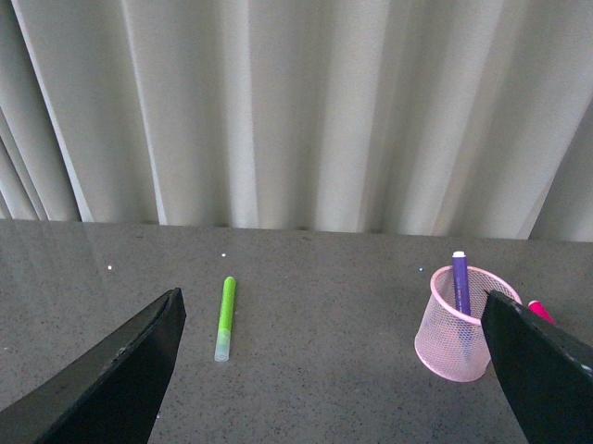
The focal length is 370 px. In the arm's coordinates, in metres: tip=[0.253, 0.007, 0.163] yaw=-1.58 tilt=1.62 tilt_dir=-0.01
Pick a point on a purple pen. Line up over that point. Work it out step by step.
Purple pen: pixel (460, 261)
Going straight down, the gripper lands: below the picture
Gap right in the picture ≈ 0.175 m
Gap up in the picture ≈ 0.259 m
Picture right, in the arm's axes = (cos(yaw), sin(yaw)) = (cos(-1.58), sin(-1.58)) = (-0.009, -1.000)
Picture up, in the arm's axes = (-sin(yaw), cos(yaw)) = (1.000, -0.009)
Move = gap right * picture right + gap up * picture up = 0.175 * (-0.009, -1.000) + 0.259 * (1.000, -0.009) = (0.257, -0.177) m
Goal = tip + move = (0.253, 0.007) + (0.257, -0.177) = (0.510, -0.170) m
Distance to move = sqrt(0.257^2 + (-0.177)^2) = 0.312 m
Lined up before the move (within 0.02 m)? 0.312 >= 0.02, so no
